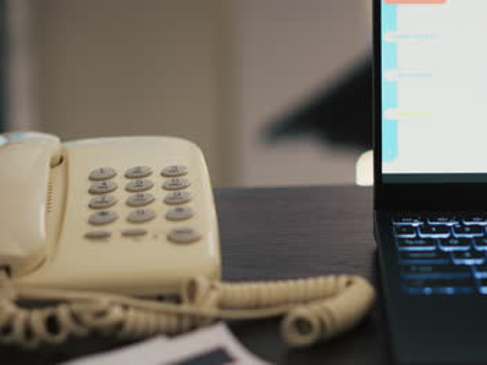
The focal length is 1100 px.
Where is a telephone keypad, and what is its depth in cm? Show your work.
Pixel: (141, 202)
Opposite edges: (92, 198), (194, 210)
Span in pixels = sqrt((194 - 92)^2 + (210 - 198)^2) = 103 px
Actual span ≈ 6.3 cm
Distance = focal length * actual span / span in pixels = 1100 * 6.3 / 103 = 67.3 cm
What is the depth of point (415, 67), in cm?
72.5
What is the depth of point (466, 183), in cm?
73.0
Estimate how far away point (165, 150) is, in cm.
72.9
